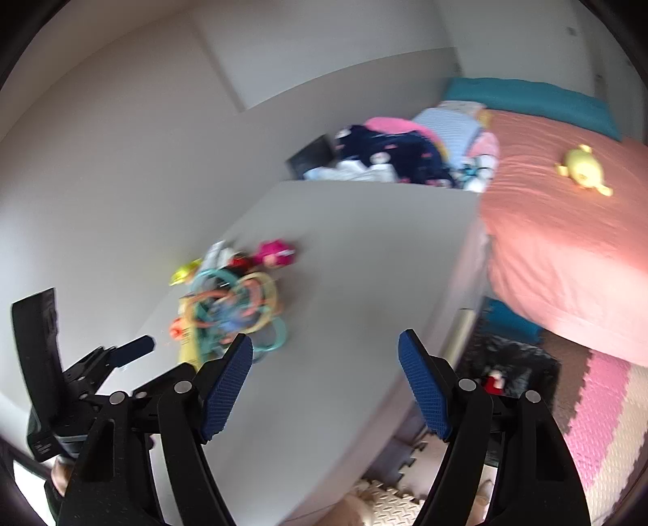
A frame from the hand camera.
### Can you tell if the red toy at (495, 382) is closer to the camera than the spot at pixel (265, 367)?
nope

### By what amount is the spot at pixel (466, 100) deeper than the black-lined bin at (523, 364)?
My estimate is 0.597 meters.

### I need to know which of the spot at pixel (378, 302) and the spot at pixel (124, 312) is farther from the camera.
Farther: the spot at pixel (124, 312)

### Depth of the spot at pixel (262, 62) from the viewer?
Around 0.463 meters.

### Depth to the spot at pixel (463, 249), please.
0.277 meters, roughly.

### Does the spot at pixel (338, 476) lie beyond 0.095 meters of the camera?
yep

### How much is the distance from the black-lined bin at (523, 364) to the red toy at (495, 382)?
My estimate is 0.115 meters.

